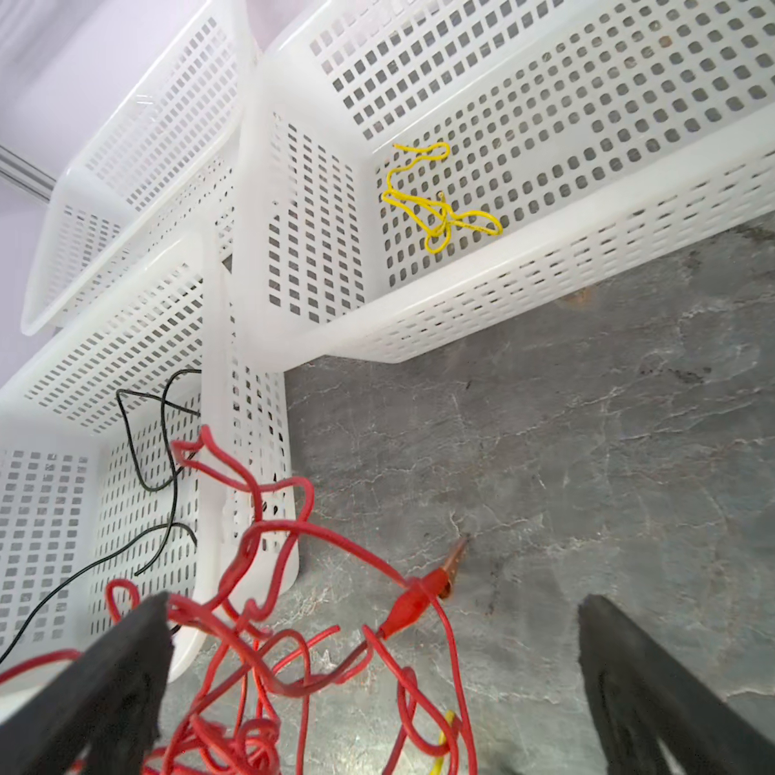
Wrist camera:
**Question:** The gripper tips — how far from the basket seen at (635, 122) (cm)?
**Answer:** 28.8 centimetres

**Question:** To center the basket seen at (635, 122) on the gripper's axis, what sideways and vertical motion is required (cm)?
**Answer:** right: 15.5 centimetres, up: 9.6 centimetres

